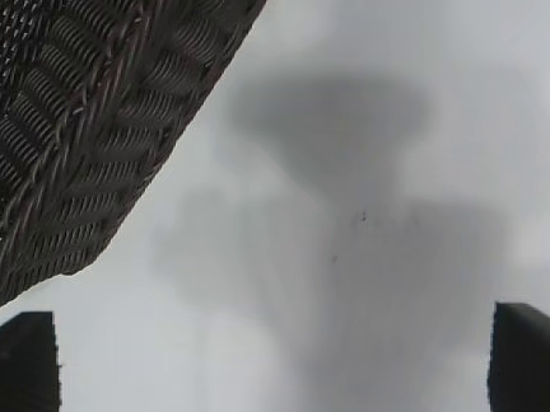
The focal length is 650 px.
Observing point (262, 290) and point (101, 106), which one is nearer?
point (101, 106)

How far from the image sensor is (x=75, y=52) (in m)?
0.37

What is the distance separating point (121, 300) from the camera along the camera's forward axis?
1.150ft

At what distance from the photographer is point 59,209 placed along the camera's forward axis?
276mm

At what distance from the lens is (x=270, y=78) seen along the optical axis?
0.33 metres

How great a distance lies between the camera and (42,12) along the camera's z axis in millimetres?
384

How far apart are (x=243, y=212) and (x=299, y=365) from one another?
7.8cm

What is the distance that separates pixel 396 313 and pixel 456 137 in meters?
0.08

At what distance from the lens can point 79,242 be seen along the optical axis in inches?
12.85

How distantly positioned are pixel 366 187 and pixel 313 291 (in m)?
0.05

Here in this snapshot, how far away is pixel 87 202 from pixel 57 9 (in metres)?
0.15

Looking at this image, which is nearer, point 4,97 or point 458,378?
point 458,378

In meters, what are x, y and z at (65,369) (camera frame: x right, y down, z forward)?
(-0.115, 0.090, 0.362)

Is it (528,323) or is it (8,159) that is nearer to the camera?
(528,323)

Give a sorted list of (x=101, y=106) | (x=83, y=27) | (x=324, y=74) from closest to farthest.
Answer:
(x=101, y=106)
(x=324, y=74)
(x=83, y=27)

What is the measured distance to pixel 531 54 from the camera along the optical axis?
266 mm

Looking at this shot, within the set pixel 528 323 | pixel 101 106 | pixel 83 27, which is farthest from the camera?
pixel 83 27

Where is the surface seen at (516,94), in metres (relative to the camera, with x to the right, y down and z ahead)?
(0.097, -0.045, 0.266)

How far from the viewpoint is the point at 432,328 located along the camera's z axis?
271 mm

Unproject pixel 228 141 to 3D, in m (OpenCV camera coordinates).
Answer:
(-0.024, -0.033, 0.332)

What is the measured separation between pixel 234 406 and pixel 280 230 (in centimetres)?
8.5

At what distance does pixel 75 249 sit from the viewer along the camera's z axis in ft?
1.08

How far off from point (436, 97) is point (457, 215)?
0.05 meters
